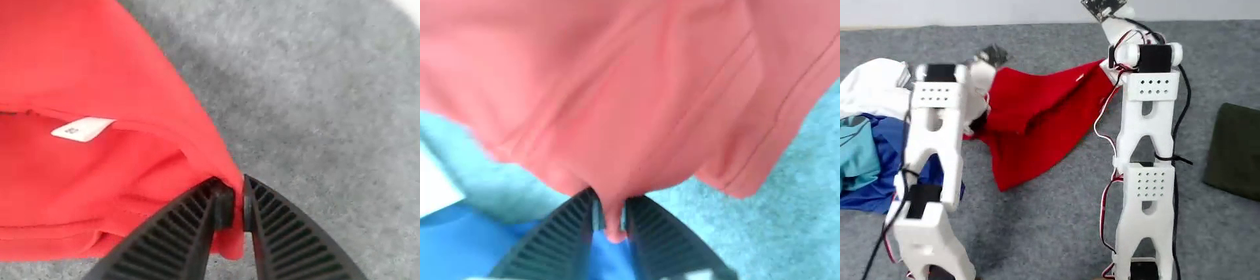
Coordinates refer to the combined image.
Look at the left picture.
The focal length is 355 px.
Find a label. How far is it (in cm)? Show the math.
Position in the image: (82, 128)
Edge pixels: (79, 119), (87, 141)
Size in pixels = √((87 − 79)² + (141 − 119)²) = 23 px
Actual size ≈ 1.1 cm
Depth = focal length × actual size / size in pixels = 355 × 1.1 / 23 = 17.0 cm
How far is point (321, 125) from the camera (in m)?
0.285
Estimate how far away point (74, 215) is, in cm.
17.4
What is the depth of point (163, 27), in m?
0.248
